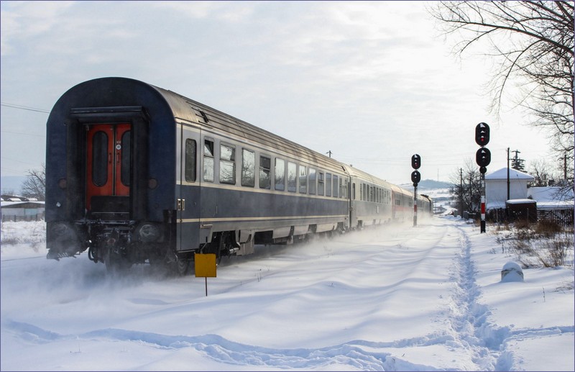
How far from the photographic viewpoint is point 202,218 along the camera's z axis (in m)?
9.29

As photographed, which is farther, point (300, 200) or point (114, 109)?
point (300, 200)

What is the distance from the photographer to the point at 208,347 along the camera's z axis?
195 inches

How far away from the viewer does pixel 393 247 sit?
16.9 meters

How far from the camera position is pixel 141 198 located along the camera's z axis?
8.61 metres

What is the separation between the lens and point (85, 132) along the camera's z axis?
9039 millimetres

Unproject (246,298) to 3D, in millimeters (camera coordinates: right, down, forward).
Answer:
(-611, 1687, 7496)

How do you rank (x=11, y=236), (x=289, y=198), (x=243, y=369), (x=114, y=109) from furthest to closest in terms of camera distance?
(x=11, y=236) > (x=289, y=198) > (x=114, y=109) > (x=243, y=369)

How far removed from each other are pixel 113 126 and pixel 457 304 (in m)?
6.49

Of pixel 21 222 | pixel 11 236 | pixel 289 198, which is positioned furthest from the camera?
pixel 21 222

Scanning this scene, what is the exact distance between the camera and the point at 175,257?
28.3 feet

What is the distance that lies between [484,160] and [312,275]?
18.1m

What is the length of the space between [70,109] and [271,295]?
4.94m

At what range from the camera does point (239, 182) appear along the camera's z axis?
10836mm

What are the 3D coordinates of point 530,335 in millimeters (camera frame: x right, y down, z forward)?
(2556, 1571, 5234)

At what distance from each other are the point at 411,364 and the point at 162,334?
262cm

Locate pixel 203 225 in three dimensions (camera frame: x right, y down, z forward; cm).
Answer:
(-158, 74, 931)

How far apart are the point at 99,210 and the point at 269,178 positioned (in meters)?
4.72

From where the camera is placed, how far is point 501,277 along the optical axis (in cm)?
916

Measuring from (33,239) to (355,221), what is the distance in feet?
44.6

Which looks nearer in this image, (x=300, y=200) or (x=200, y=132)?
(x=200, y=132)

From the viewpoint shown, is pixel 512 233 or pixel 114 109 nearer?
pixel 114 109

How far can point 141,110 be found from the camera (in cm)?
865
